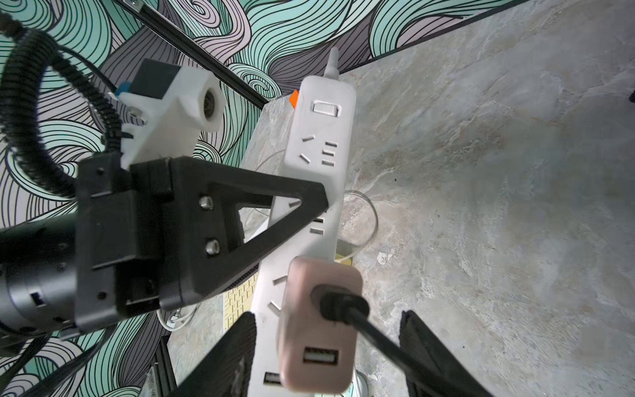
the power strip at 319,145 forward separation from the gripper tips along the gripper's axis:
8.2cm
the power strip at 319,145 lateral displacement from the jaws:
left 0.4cm
hand-cam up/down offset from the tool axis to the power strip at 319,145:
up 5.1cm
